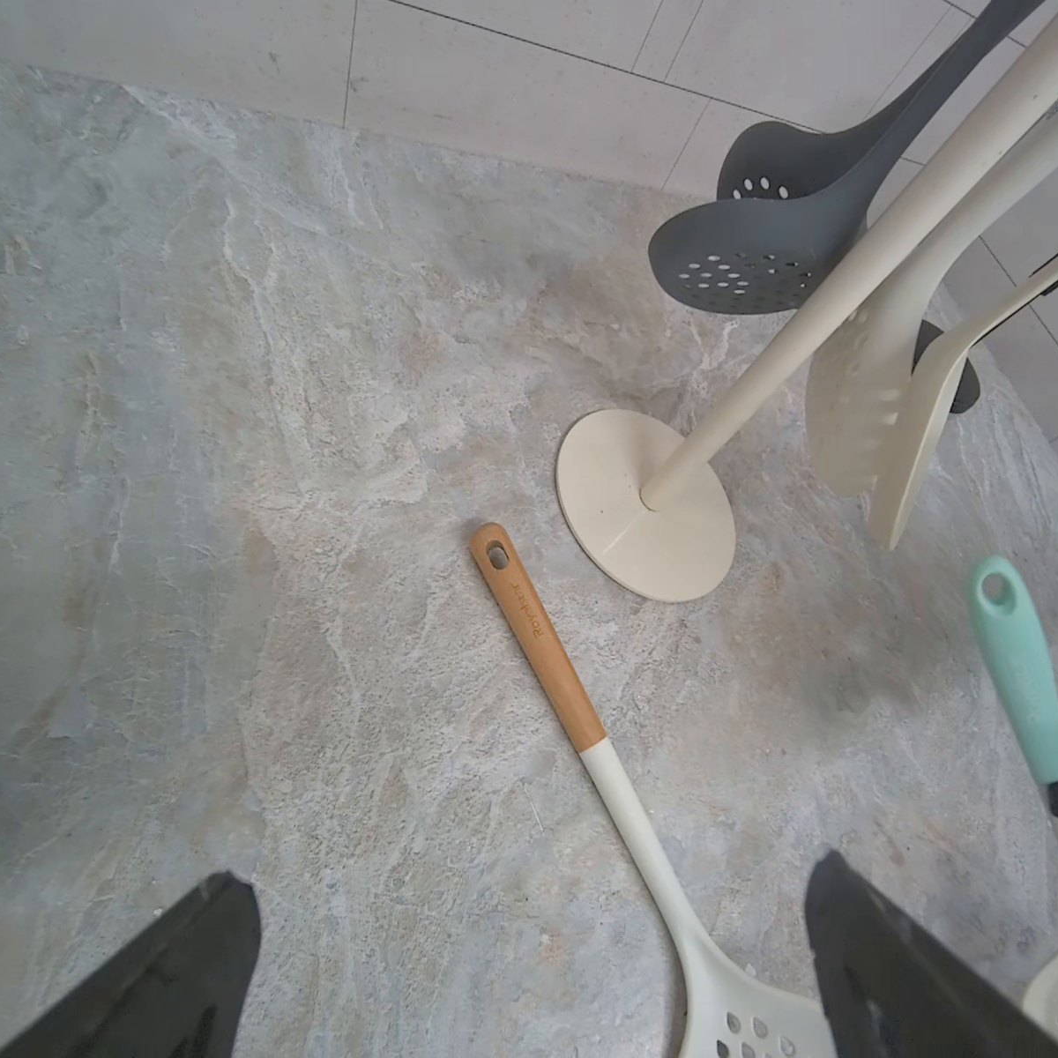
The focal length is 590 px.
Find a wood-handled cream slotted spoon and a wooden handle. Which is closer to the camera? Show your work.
Wood-handled cream slotted spoon: at (746, 1019), depth ≈ 27.9 cm
Wooden handle: at (493, 548), depth ≈ 32.1 cm
Comparison: 27.9 < 32.1
Answer: wood-handled cream slotted spoon
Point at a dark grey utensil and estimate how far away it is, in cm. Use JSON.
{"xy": [740, 255], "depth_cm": 27.4}
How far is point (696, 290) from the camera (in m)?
0.304
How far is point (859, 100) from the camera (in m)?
0.602
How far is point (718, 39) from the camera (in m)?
0.503
